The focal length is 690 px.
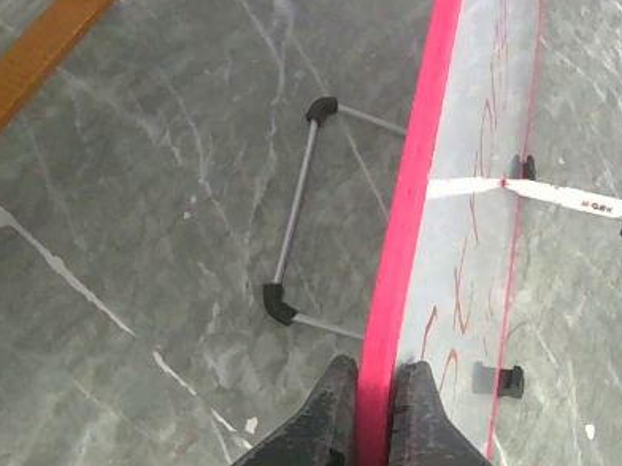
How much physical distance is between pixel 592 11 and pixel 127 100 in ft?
1.477

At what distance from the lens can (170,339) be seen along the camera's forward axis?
0.366 m

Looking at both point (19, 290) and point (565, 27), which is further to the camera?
point (565, 27)

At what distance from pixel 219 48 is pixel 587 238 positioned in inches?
12.01

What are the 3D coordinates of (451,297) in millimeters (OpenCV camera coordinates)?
(39, 18, 186)

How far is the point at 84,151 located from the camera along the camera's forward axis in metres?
0.388

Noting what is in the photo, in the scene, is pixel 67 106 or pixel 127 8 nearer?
pixel 67 106

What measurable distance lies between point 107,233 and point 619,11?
1.765ft

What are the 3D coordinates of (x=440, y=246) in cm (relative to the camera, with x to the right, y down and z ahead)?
(3.0, 0.3, 15.7)

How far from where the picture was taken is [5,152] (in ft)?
1.221

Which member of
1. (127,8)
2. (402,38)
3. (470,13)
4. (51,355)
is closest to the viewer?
(470,13)

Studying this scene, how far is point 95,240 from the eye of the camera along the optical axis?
14.64 inches

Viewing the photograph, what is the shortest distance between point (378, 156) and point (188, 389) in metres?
0.201

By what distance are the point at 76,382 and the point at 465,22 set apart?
0.261 meters

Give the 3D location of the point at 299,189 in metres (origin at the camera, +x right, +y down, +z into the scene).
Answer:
(-0.005, -0.026, 0.429)

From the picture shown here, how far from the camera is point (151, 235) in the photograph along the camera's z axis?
1.260ft

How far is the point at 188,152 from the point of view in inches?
16.18

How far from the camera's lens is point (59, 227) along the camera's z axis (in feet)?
1.207

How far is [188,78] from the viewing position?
1.410 ft

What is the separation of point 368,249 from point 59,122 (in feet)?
0.612

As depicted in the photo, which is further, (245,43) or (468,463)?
(245,43)

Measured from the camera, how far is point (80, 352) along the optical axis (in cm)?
34.7

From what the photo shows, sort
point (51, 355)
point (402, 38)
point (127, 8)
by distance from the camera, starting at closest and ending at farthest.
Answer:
point (51, 355), point (127, 8), point (402, 38)
